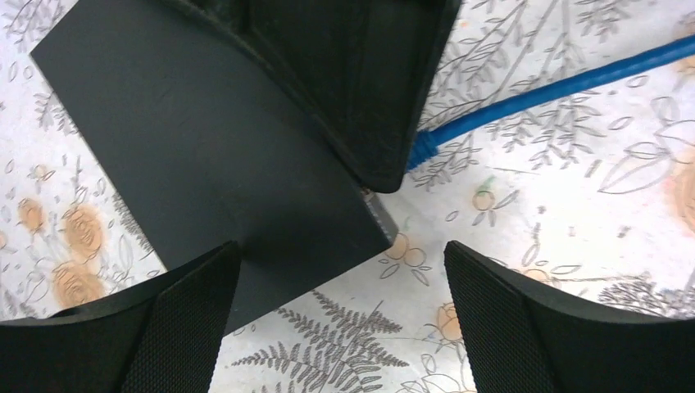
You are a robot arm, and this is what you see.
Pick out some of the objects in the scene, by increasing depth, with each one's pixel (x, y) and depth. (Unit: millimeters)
1. black plastic part: [365, 70], 107 mm
2. blue cable: [426, 143], 138 mm
3. black plastic part: [204, 151], 150 mm

